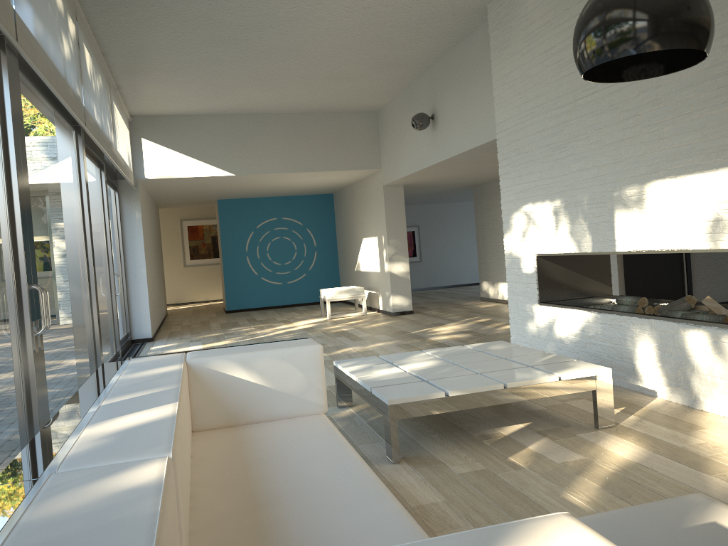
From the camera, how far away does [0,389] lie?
2.50 metres

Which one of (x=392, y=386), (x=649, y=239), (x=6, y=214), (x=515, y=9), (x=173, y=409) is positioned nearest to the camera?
(x=173, y=409)

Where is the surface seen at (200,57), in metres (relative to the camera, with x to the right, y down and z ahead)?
(-1.62, -2.06, 6.26)

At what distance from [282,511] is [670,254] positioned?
7080 mm

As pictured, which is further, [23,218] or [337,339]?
[337,339]

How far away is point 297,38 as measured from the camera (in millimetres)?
5918

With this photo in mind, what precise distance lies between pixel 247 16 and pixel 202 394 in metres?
3.89

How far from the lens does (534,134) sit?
193 inches

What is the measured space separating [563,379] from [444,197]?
989cm

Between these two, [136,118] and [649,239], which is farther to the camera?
[136,118]

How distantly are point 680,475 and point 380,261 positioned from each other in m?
7.36

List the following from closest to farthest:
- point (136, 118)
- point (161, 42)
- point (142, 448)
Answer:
point (142, 448), point (161, 42), point (136, 118)

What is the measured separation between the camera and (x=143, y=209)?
903 centimetres

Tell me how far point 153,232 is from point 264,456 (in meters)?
9.45

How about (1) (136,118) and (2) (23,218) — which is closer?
(2) (23,218)

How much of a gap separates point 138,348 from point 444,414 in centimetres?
522

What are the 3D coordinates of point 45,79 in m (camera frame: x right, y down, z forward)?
(-1.73, -1.01, 3.42)

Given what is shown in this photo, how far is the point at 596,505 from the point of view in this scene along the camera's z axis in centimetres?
235

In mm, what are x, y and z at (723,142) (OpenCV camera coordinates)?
(1807, -615, 3171)

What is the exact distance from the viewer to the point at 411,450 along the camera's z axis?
10.4 ft

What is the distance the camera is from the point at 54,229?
12.2 feet

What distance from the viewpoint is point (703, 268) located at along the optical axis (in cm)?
759

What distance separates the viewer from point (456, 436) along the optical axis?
3.32 m
